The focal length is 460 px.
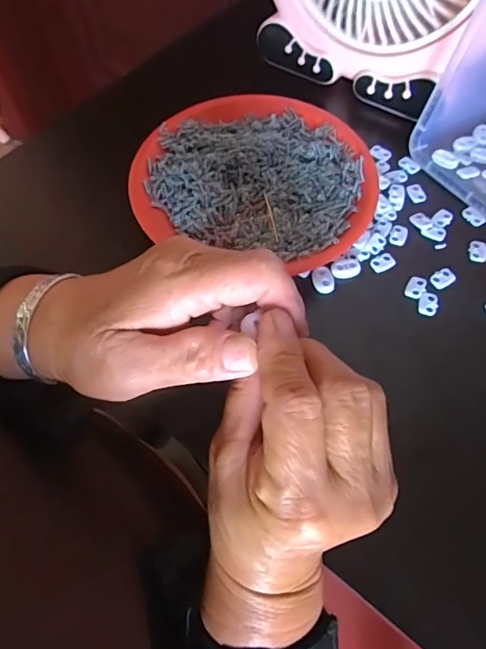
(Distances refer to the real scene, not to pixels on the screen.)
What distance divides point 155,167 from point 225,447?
27.2 centimetres

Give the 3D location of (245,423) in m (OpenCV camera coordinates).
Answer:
(0.001, 0.042, 0.198)

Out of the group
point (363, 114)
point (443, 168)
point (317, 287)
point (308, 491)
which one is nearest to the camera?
point (308, 491)

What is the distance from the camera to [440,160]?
401 millimetres

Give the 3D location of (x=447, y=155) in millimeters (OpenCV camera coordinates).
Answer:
(178, -147, 402)

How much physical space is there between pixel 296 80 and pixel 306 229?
201 mm

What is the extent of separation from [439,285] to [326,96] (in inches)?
9.39

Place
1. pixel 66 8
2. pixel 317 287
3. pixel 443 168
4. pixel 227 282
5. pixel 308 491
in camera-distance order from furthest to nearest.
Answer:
pixel 66 8 > pixel 443 168 > pixel 317 287 > pixel 227 282 > pixel 308 491

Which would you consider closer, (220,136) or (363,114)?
(220,136)

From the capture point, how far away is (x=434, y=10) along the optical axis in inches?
14.70

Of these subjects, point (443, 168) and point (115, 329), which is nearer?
point (115, 329)

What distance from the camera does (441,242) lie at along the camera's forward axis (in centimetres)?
37.4

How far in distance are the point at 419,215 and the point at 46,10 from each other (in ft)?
5.156

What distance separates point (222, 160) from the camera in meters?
0.392

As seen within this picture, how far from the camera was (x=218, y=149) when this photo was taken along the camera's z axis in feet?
1.306

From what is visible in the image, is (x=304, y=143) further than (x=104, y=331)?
Yes

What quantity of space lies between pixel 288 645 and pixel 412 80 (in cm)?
43.3

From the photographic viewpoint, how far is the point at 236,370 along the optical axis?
19.1cm

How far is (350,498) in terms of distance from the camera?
0.560 feet

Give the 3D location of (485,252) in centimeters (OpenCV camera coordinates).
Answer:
(19.2, -5.7, 36.6)

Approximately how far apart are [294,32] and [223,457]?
427 mm

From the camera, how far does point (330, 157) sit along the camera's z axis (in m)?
0.394

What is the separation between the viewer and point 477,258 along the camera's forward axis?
36.5cm
